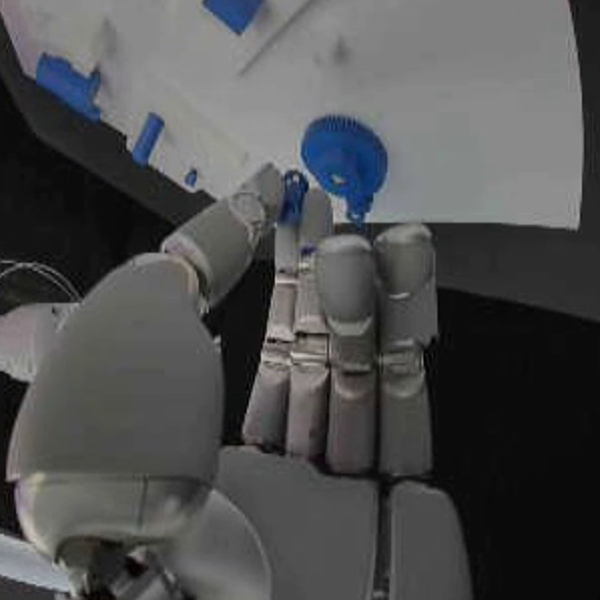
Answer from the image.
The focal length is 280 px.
I'm wondering how far the gear located at (338, 155) is from the point at (15, 87). I need it in cm.

I get 50.1 centimeters.

How far is the point at (79, 145) located from the point at (420, 153) in cm?

56.0 centimeters

Which one is deeper in the image, the point at (25, 83) or the point at (420, 153)?

The point at (25, 83) is farther.

Of the point at (79, 145) and the gear located at (338, 155), which has the smaller depth?

It's the gear located at (338, 155).

